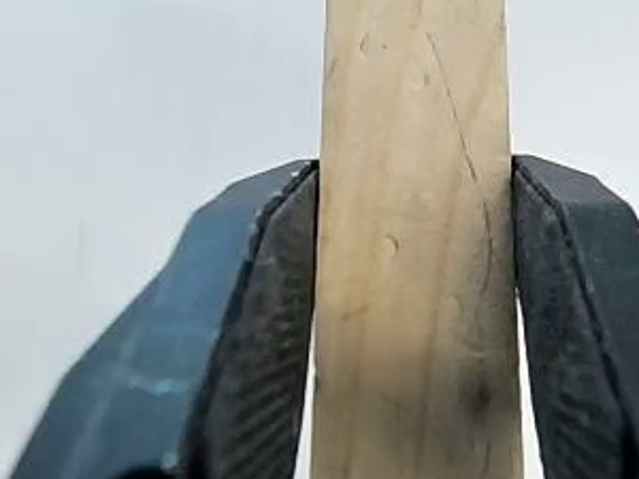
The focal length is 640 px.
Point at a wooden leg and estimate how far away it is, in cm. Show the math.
Position in the image: (422, 113)
Opposite edges: (320, 174), (510, 174)
Size in pixels = 510 − 320 = 190 px
True size ≈ 2.8 cm
Distance = focal length × true size / size in pixels = 640 × 2.8 / 190 = 9.4 cm
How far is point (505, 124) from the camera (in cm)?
9.9
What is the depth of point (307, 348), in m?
0.087
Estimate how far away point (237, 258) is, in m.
0.069
